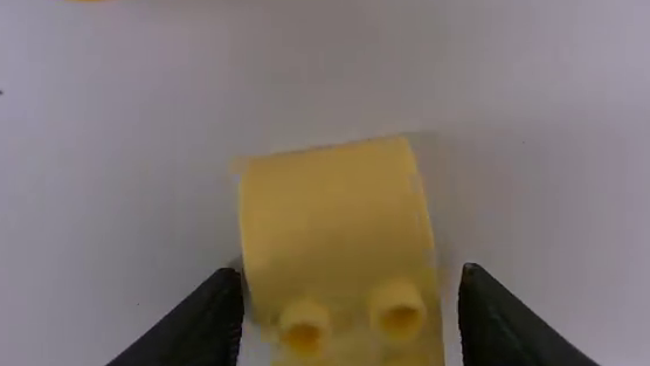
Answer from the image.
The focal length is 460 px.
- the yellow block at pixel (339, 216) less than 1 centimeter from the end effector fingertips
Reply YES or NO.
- NO.
